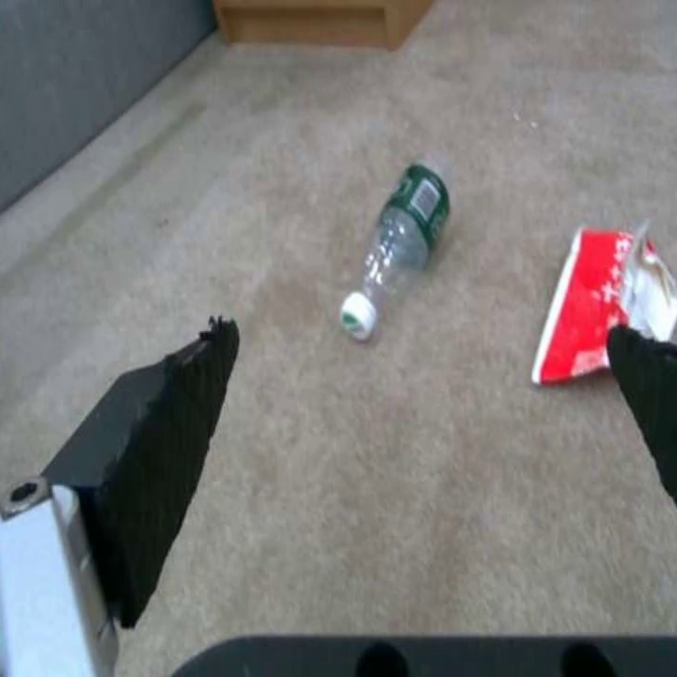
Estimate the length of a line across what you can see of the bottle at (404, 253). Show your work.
True size ≈ 5.4 cm
Edges: (374, 241), (426, 263)
Size in pixels = √((426 - 374)² + (263 - 241)²) = 56 px
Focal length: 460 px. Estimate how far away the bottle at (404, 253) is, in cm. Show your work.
Depth = focal length × true size / size in pixels = 460 × 5.4 / 56 = 44.4 cm
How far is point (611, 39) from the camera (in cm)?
72.4
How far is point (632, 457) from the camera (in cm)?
33.2
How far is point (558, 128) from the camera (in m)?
0.597
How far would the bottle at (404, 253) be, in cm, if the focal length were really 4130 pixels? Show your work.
Depth = focal length × true size / size in pixels = 4130 × 5.4 / 56 = 398.2 cm
